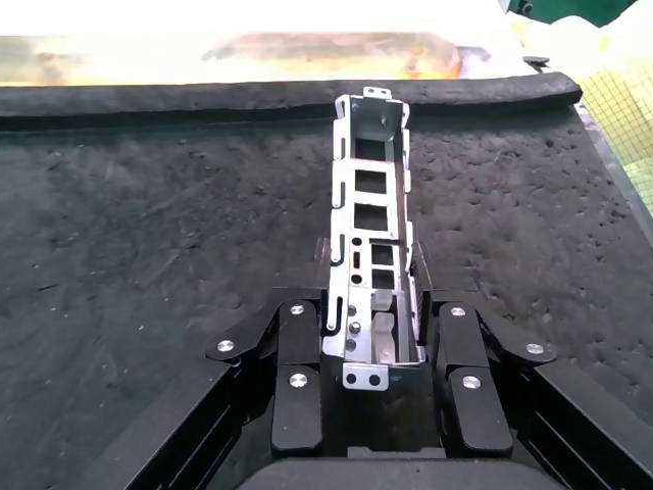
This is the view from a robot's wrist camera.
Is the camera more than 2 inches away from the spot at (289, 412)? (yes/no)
Yes

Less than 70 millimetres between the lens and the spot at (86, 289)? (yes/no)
No

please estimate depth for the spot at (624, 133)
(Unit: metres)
0.309 metres

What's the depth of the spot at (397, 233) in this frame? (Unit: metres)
0.159 metres

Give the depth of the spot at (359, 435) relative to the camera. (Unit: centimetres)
14.7 centimetres

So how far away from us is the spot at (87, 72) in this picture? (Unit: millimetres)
238 millimetres

